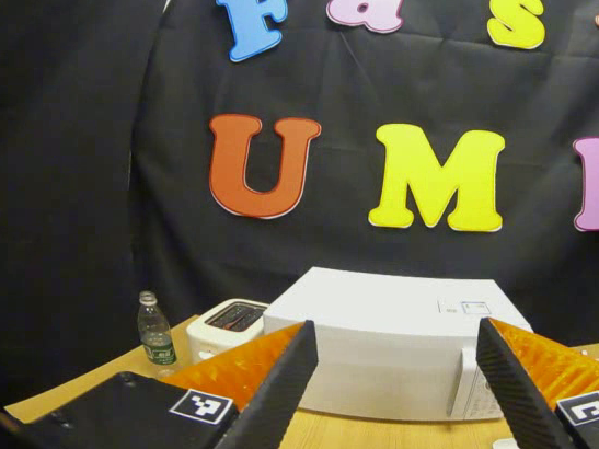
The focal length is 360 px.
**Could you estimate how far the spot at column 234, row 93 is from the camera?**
91.7 centimetres

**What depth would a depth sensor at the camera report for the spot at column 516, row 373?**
9.3 centimetres

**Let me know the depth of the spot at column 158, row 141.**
91.2 centimetres

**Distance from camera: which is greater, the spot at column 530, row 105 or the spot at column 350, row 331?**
The spot at column 530, row 105

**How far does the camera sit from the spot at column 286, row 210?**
89.4 centimetres

